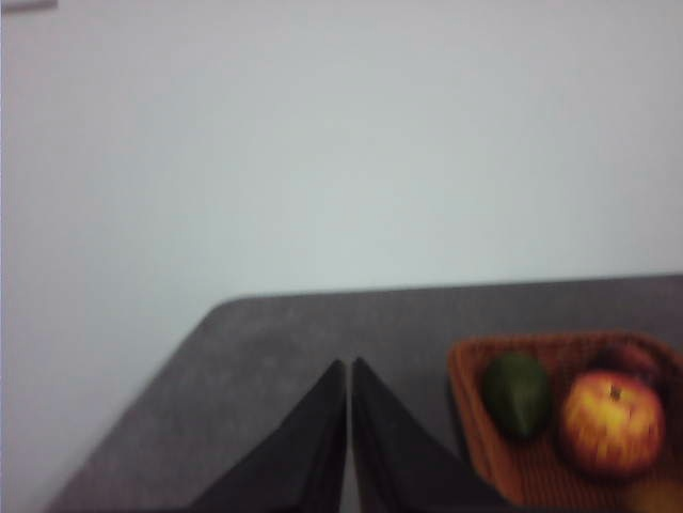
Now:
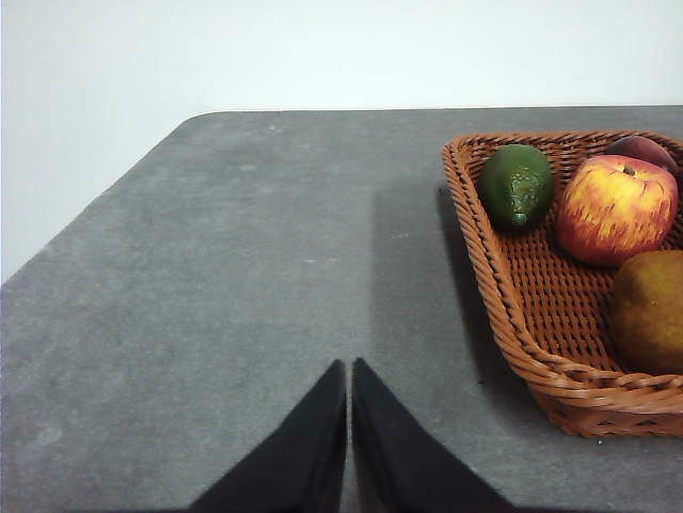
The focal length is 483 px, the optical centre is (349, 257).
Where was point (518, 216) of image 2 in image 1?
[522, 428]
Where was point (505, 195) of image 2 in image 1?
[508, 406]
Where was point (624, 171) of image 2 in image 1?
[611, 394]
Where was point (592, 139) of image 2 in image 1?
[583, 343]
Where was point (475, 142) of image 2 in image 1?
[476, 347]
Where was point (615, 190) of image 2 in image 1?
[605, 413]
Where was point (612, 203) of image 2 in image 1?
[604, 425]
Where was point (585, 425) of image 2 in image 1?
out of view
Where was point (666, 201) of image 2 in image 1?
[653, 423]
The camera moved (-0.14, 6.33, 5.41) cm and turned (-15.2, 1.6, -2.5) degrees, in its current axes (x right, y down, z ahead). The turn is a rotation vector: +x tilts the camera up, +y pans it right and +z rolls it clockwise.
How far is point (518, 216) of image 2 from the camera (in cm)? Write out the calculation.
Same point in image 1: (522, 428)
Lens distortion: small
With the camera's turn undone = (522, 428) rotated by (15.2, -1.6, 2.5) degrees = (493, 299)
Parallax in y = 299 - 216 = 83 px
Pixels from centre = 299 - 257 = 42 px
Depth = (focal length * move down - pixels from centre * move ahead) / parallax = (483 * 6.33 - 42 * 5.41) / 83 = (3057.39 - 227.22) / 83 = 2830.17 / 83 = 34.1 cm
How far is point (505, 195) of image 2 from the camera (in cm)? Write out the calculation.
Same point in image 1: (508, 406)
Lens distortion: small
With the camera's turn undone = (508, 406) rotated by (15.2, -1.6, 2.5) degrees = (483, 279)
Parallax in y = 279 - 195 = 84 px
Pixels from centre = 279 - 257 = 22 px
Depth = (focal length * move down - pixels from centre * move ahead) / parallax = (483 * 6.33 - 22 * 5.41) / 84 = (3057.39 - 119.02) / 84 = 2938.37 / 84 = 35.0 cm
